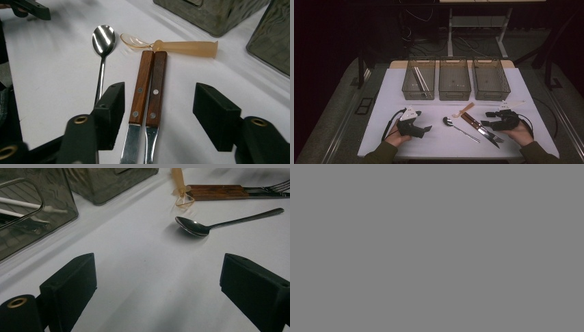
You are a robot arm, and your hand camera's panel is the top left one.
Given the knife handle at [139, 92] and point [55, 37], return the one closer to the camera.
knife handle at [139, 92]
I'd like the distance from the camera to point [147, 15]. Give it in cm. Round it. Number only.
26
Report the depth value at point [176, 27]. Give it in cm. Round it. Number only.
22
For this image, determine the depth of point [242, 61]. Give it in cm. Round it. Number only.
17
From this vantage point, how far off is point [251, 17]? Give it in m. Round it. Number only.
0.21
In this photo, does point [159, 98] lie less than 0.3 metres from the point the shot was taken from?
Yes.
